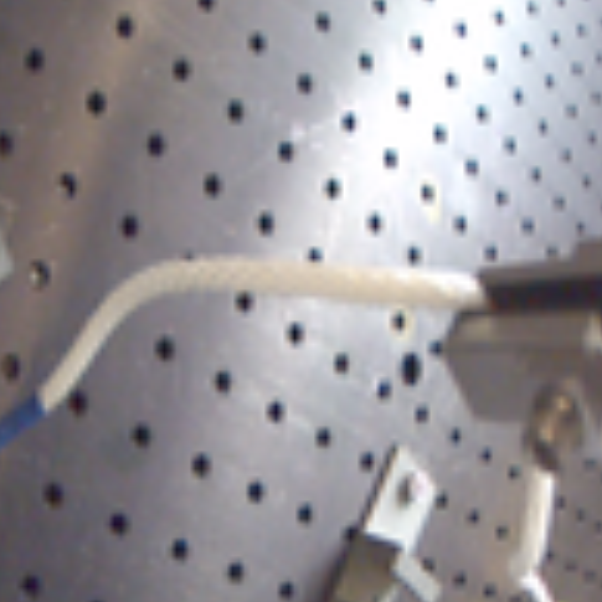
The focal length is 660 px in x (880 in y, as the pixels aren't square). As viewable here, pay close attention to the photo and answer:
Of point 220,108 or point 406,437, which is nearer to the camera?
point 220,108

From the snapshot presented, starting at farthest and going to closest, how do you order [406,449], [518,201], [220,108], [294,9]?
[518,201]
[406,449]
[294,9]
[220,108]

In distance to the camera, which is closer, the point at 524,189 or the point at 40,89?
the point at 40,89

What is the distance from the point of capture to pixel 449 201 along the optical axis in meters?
0.314

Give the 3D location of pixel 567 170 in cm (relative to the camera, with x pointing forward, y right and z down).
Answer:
(37.4, 16.3, -6.1)

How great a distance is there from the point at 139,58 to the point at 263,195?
0.063 metres

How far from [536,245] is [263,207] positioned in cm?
17.7

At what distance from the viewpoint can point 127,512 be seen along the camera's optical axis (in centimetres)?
22.0

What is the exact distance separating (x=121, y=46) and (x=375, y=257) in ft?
0.420

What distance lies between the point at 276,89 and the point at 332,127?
2.9 cm

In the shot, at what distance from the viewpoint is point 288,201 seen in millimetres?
262

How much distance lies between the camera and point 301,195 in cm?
26.5

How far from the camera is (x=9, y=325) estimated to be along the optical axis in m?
0.200

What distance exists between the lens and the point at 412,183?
11.81 inches

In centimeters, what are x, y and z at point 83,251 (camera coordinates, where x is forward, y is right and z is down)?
(21.5, -7.4, -1.3)

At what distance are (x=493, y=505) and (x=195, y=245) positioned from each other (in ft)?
0.625

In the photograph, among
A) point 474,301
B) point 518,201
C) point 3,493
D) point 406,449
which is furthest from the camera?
point 518,201

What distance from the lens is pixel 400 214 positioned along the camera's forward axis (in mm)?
295

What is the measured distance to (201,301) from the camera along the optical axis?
0.239 metres

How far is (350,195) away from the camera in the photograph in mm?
279

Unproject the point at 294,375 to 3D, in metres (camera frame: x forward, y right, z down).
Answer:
(0.261, -0.002, 0.022)

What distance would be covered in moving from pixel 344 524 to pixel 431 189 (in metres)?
0.126

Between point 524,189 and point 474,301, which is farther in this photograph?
point 524,189
